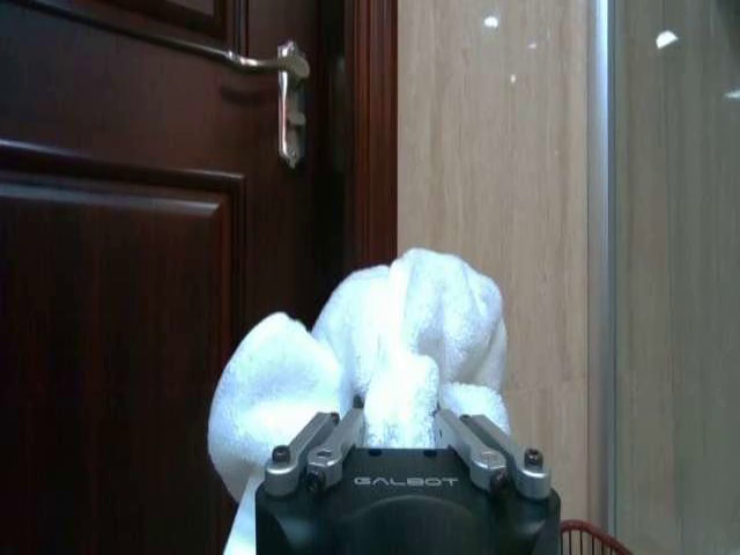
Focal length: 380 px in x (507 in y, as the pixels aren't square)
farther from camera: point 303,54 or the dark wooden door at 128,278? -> Point 303,54 sits farther back.
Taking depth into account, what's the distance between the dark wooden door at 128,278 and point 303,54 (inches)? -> Just about 14 inches.
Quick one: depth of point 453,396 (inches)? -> 8 inches.
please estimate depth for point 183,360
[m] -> 0.53 meters from the camera.
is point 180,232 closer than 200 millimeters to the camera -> no
